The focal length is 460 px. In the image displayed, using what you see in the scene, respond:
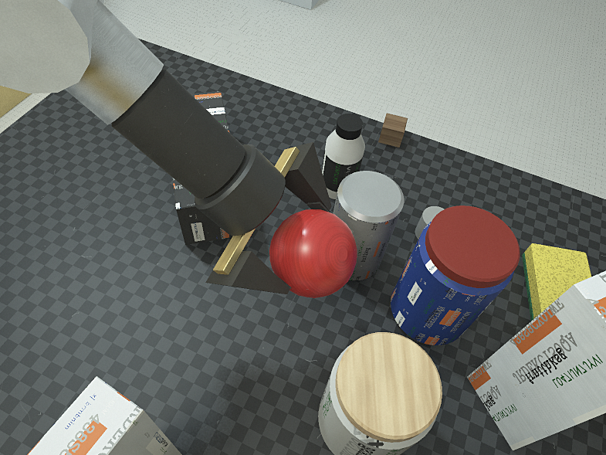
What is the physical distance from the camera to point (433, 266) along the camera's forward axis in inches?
15.65

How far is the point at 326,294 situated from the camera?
36.6 cm

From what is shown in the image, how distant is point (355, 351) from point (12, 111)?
1725 millimetres

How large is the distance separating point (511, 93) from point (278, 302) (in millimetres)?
1734

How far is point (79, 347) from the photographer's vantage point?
1.515 ft

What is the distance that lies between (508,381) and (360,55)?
1.771m

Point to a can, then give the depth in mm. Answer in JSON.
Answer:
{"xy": [369, 216], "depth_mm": 429}

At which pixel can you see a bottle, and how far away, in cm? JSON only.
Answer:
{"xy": [343, 152], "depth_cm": 53.0}

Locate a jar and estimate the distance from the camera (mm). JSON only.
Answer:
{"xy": [454, 273], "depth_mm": 380}

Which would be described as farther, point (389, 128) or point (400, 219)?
point (389, 128)

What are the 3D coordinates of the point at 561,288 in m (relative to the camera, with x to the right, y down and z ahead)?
(0.289, 0.068, 0.509)

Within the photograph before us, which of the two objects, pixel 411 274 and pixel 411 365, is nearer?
pixel 411 365

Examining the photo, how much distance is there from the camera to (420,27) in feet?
6.902

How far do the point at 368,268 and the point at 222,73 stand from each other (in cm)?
42.1

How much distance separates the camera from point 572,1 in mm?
2340

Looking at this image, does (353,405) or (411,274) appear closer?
(353,405)

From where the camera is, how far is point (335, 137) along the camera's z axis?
529 millimetres

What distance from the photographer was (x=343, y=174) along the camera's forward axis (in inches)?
21.91

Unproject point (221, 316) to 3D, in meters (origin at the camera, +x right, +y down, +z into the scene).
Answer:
(-0.088, 0.096, 0.491)

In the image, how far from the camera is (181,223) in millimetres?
505
